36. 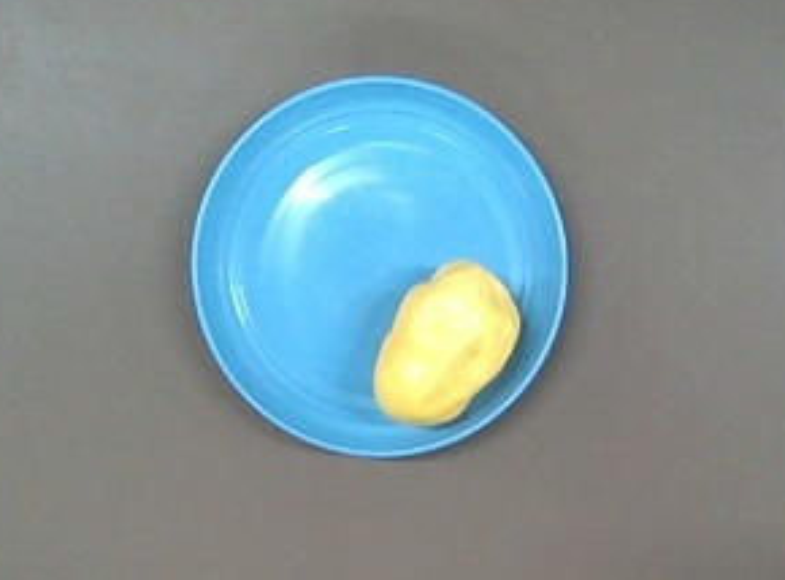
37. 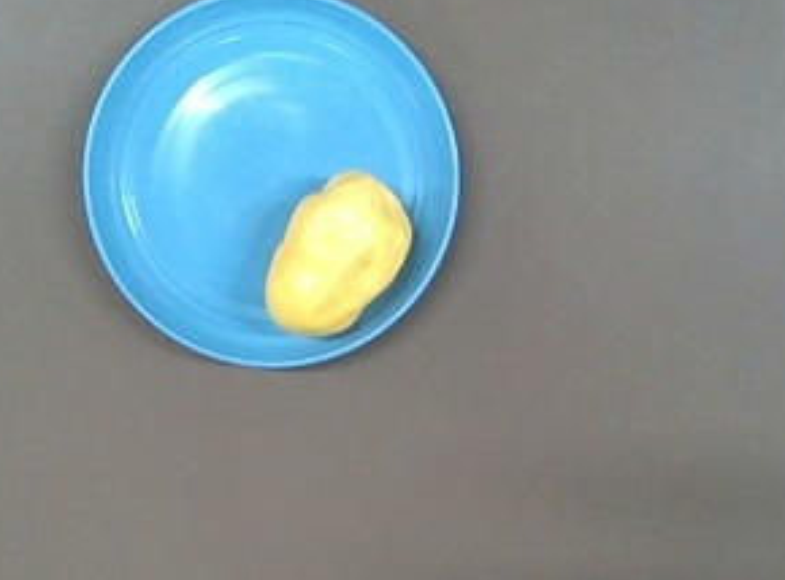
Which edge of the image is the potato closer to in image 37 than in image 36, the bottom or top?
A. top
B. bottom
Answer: A.
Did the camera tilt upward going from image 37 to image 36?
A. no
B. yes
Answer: B.
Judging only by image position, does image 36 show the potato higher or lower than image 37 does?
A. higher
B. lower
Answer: B.
